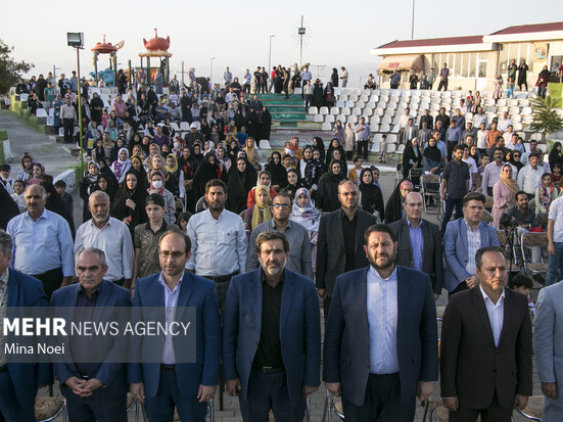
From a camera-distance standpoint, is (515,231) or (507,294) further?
(515,231)

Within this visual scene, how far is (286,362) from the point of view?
10.8 ft

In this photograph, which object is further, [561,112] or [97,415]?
[561,112]

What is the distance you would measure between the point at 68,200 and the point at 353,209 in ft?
15.4

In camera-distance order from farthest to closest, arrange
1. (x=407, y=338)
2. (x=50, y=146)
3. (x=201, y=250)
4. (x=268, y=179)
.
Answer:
(x=50, y=146), (x=268, y=179), (x=201, y=250), (x=407, y=338)

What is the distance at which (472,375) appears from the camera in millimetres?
3303

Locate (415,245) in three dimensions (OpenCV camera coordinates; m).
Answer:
(1.23, 0.32, 5.02)

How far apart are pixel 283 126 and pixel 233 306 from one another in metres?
21.1

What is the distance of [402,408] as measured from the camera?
3.27 meters

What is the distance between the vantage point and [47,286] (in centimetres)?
486

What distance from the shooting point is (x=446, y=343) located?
3357mm

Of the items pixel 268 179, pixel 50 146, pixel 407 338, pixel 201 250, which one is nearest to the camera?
pixel 407 338

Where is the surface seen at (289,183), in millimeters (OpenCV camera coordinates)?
(129, -434, 8624)

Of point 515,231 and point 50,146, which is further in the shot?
point 50,146

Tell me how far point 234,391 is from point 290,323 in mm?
553

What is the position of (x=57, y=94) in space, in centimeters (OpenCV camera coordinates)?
(-893, -465, 2198)

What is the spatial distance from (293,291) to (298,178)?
19.5ft

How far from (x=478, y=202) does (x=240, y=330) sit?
2.58 metres

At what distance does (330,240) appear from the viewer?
514 centimetres

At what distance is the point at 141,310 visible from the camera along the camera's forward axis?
3392mm

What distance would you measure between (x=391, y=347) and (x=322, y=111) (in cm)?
2151

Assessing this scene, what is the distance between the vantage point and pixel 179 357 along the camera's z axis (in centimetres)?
335

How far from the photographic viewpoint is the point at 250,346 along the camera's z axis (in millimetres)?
3310
